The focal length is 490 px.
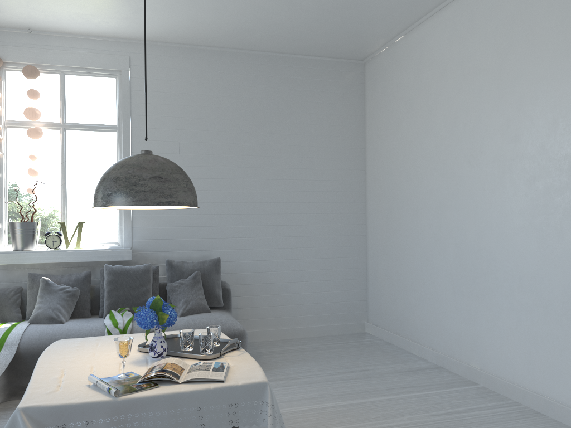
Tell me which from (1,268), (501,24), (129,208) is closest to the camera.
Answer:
(129,208)

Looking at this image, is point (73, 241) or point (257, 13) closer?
point (257, 13)

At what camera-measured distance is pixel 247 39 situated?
19.3 ft

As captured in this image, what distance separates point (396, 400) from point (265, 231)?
285cm

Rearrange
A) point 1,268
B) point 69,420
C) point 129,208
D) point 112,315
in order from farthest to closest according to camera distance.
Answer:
1. point 1,268
2. point 112,315
3. point 129,208
4. point 69,420

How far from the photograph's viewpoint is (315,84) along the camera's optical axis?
6.54m

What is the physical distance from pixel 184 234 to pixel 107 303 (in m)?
1.30

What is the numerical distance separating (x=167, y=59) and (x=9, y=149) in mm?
2062

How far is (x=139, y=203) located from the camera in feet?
8.45

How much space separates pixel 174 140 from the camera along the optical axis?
6001mm

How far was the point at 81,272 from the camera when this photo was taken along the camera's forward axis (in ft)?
18.7

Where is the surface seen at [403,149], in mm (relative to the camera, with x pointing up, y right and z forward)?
(855, 1380, 5760)

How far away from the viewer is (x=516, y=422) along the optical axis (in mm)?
3648

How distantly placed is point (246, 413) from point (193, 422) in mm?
253

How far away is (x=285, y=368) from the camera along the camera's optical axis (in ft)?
16.6

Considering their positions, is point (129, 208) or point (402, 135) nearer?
point (129, 208)

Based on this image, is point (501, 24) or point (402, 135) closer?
point (501, 24)

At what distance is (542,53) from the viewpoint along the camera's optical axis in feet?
12.4

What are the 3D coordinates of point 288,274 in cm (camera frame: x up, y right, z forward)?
(-67, 4, 641)

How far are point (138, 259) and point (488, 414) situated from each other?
4.05m

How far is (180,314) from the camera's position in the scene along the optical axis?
5098mm

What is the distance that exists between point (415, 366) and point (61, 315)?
11.7ft

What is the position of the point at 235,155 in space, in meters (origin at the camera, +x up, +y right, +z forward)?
(0.85, -0.63, 6.22)
